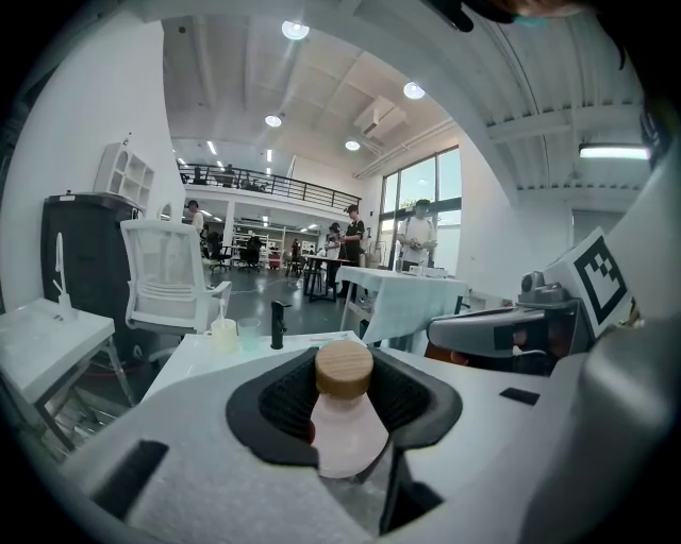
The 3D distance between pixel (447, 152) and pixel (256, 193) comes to 6.10 metres.
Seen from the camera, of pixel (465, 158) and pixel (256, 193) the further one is pixel (256, 193).
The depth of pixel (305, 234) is 6.22 metres.
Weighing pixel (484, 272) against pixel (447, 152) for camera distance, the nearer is pixel (484, 272).
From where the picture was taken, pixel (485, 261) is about 2.63 metres away.
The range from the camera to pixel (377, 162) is 5.23 metres.
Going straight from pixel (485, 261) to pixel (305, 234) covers 5.77 metres.
